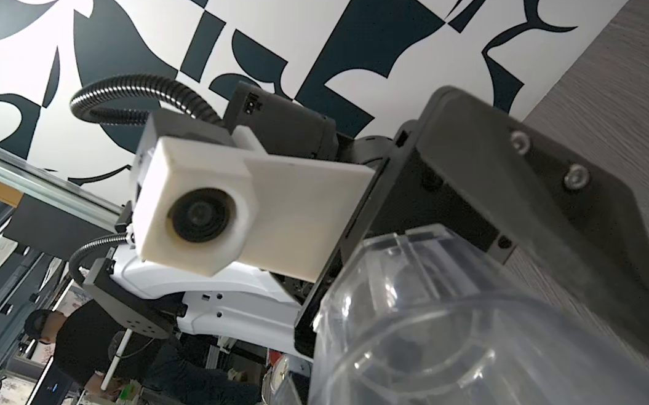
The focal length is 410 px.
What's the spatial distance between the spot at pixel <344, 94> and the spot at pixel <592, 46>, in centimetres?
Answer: 33.5
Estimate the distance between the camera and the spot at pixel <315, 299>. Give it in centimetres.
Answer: 16.9
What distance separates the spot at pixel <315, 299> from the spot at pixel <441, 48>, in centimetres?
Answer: 54.9
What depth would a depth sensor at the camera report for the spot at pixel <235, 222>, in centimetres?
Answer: 12.3
